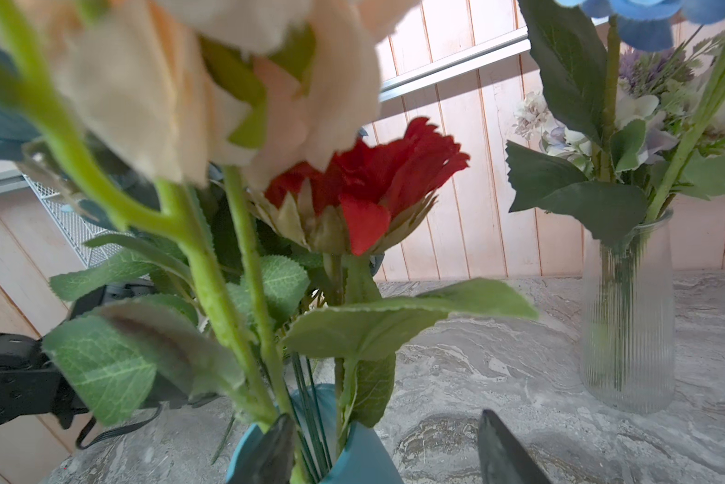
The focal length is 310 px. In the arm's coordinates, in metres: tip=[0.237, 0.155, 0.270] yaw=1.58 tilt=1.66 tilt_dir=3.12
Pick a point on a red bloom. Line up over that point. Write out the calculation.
Red bloom: pixel (375, 181)
Spot straight below the gripper: (379, 428)
Error right in the picture ~ 0.019 m
Error up in the picture ~ 0.013 m
Picture right, in the arm's axes = (cos(yaw), sin(yaw)) = (cos(1.58), sin(1.58)) = (-0.009, 1.000)
Picture up, in the arm's axes = (-sin(yaw), cos(yaw)) = (-1.000, -0.009)
Move = error right * picture right + error up * picture up = 0.019 * (-0.009, 1.000) + 0.013 * (-1.000, -0.009) = (-0.013, 0.019) m
Target = tip + move = (0.237, 0.155) + (-0.013, 0.019) = (0.224, 0.174) m
Length of the move = sqrt((-0.013)**2 + 0.019**2) = 0.023 m
Lined up before the move (within 0.02 m)? 0.023 >= 0.02, so no
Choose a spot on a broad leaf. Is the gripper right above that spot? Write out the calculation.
Broad leaf: pixel (567, 52)
Spot straight below the gripper: (379, 428)
Error right in the picture ~ 0.146 m
Error up in the picture ~ 0.149 m
Picture right, in the arm's axes = (cos(yaw), sin(yaw)) = (cos(1.58), sin(1.58)) = (-0.009, 1.000)
Picture up, in the arm's axes = (-sin(yaw), cos(yaw)) = (-1.000, -0.009)
Move = error right * picture right + error up * picture up = 0.146 * (-0.009, 1.000) + 0.149 * (-1.000, -0.009) = (-0.150, 0.145) m
Target = tip + move = (0.237, 0.155) + (-0.150, 0.145) = (0.087, 0.300) m
Length of the move = sqrt((-0.150)**2 + 0.145**2) = 0.209 m
Lined up (within 0.02 m)? 0.209 >= 0.02, so no
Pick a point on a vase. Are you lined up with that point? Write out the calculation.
Vase: pixel (628, 270)
Spot straight below the gripper: (379, 428)
Error right in the picture ~ 0.211 m
Error up in the picture ~ 0.192 m
Picture right, in the arm's axes = (cos(yaw), sin(yaw)) = (cos(1.58), sin(1.58)) = (-0.009, 1.000)
Picture up, in the arm's axes = (-sin(yaw), cos(yaw)) = (-1.000, -0.009)
Move = error right * picture right + error up * picture up = 0.211 * (-0.009, 1.000) + 0.192 * (-1.000, -0.009) = (-0.194, 0.209) m
Target = tip + move = (0.237, 0.155) + (-0.194, 0.209) = (0.043, 0.364) m
Length of the move = sqrt((-0.194)**2 + 0.209**2) = 0.285 m
Lined up (within 0.02 m)? 0.285 >= 0.02, so no
